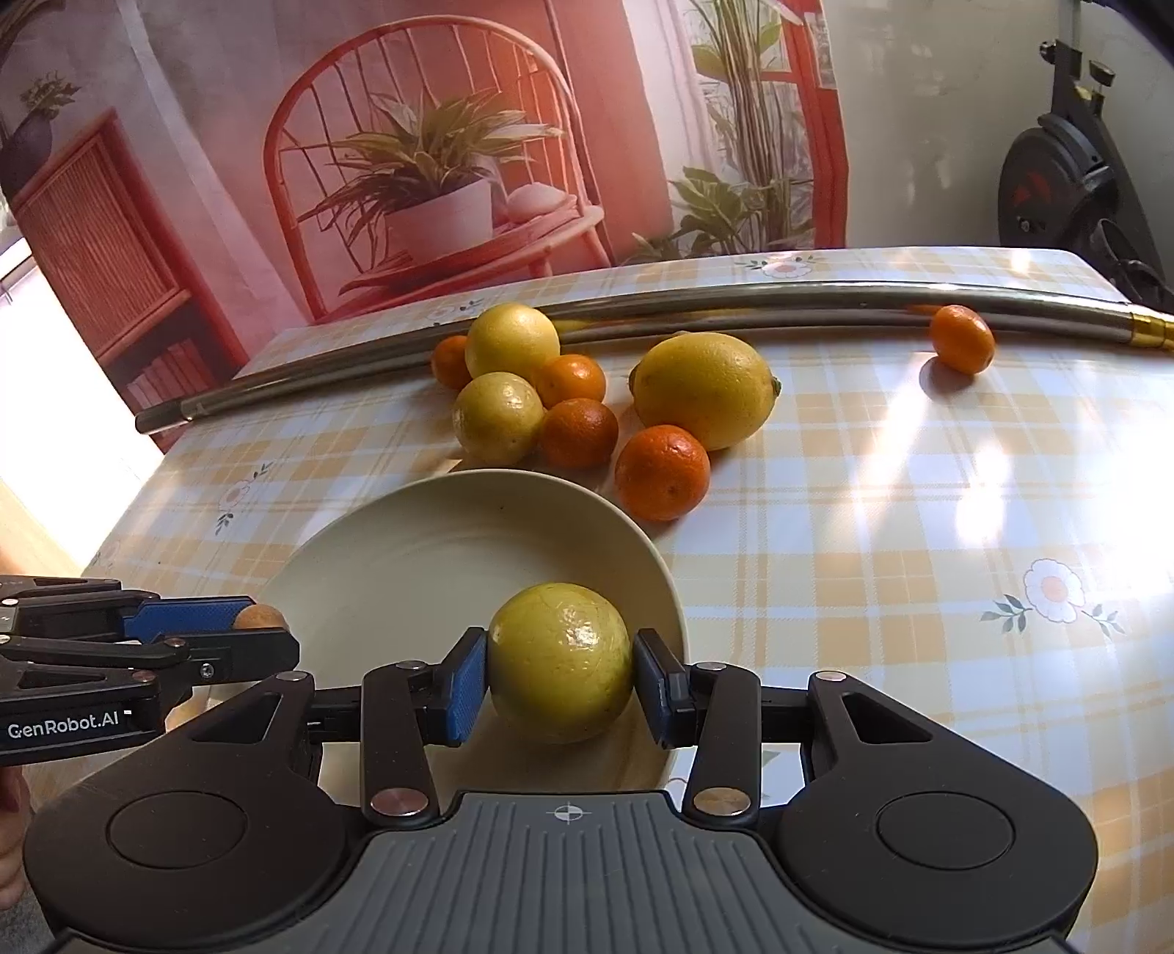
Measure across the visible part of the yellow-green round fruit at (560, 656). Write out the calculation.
True size ≈ 4.1 cm
Endpoints: (560, 583), (560, 744)
Apparent size = 744 − 583 = 161 px
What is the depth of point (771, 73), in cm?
60.3
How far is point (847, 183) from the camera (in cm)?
76.1
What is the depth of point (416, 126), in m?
0.54
